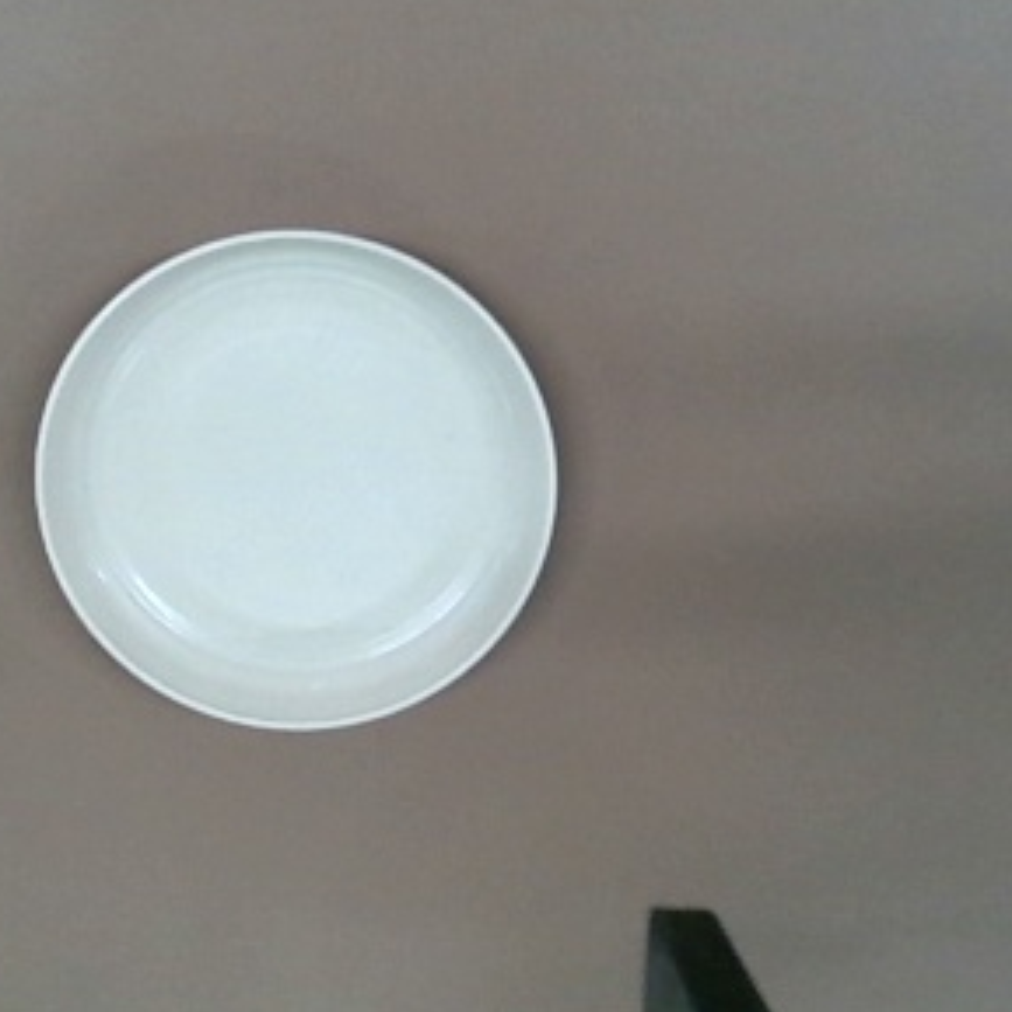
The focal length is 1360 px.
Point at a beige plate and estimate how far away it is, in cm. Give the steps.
Location: (295, 481)
Edge pixels: (33, 481), (558, 481)
Apparent size = 558 − 33 = 525 px
Real size ≈ 20.1 cm
Distance from the camera = focal length × real size ÷ apparent size = 1360 × 20.1 ÷ 525 = 52.1 cm
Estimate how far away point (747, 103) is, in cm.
50.2
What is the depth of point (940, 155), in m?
0.51
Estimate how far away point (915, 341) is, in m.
0.52
